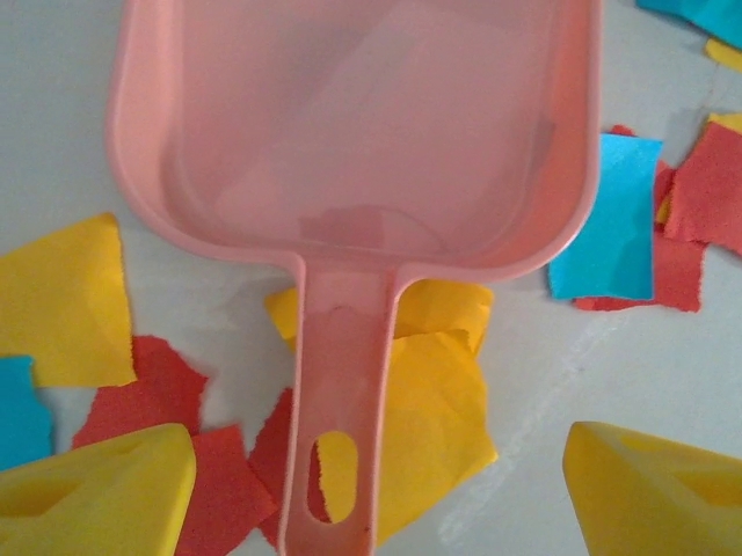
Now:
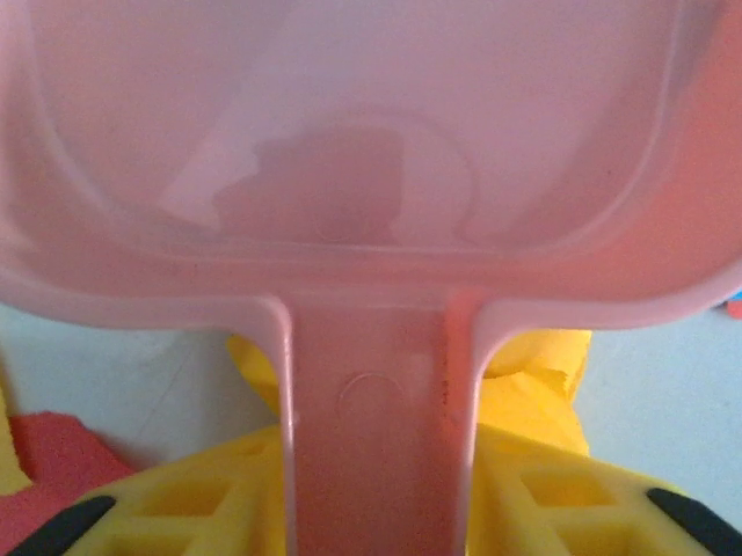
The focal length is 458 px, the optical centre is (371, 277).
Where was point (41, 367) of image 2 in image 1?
[152, 307]
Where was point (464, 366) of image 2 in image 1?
[390, 295]
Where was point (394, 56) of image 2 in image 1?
[373, 144]
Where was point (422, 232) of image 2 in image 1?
[383, 242]
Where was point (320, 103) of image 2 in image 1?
[330, 167]
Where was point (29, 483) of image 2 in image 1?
[135, 379]
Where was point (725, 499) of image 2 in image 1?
hidden
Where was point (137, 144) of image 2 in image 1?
[227, 182]
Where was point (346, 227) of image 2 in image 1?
[339, 237]
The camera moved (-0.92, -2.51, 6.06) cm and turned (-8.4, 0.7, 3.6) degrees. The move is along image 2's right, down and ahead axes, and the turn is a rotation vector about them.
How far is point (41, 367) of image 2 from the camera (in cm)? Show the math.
Same point in image 1: (152, 307)
Lens distortion: small
With the camera's turn undone = (152, 307) rotated by (8.4, -0.7, -3.6) degrees = (146, 254)
Shift in y = 254 - 367 = -113 px
Pixels from centre = 254 - 277 = -23 px
Depth = (focal length * move down - pixels from centre * move ahead) / shift = (458 * (-2.51) - (-23) * 6.06) / (-113) = (-1149.58 - (-139.38)) / (-113) = -1010.2 / (-113) = 8.9 cm
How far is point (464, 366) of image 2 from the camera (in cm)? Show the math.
Same point in image 1: (390, 295)
Lens distortion: small
With the camera's turn undone = (390, 295) rotated by (8.4, -0.7, -3.6) degrees = (383, 227)
Shift in y = 227 - 366 = -139 px
Pixels from centre = 227 - 277 = -50 px
Depth = (focal length * move down - pixels from centre * move ahead) / shift = (458 * (-2.51) - (-50) * 6.06) / (-139) = (-1149.58 - (-303)) / (-139) = -846.58 / (-139) = 6.1 cm
